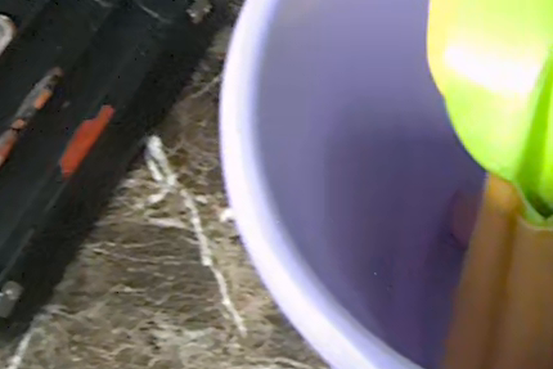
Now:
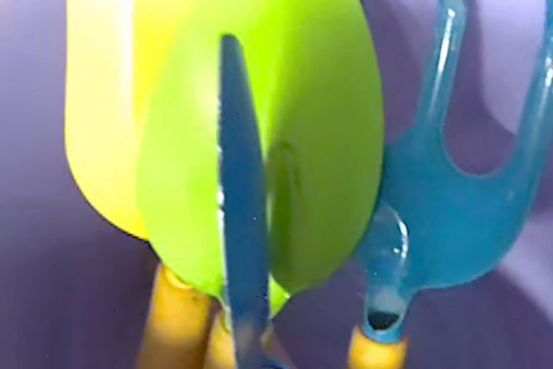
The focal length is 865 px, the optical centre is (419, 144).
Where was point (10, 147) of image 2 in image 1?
[376, 49]
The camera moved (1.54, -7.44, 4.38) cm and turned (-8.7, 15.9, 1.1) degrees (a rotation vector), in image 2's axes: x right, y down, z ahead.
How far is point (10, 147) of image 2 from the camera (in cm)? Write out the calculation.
Same point in image 1: (376, 49)
Lens distortion: small, but non-square pixels can throw off triangulation
Estimated depth ≈ 21.9 cm
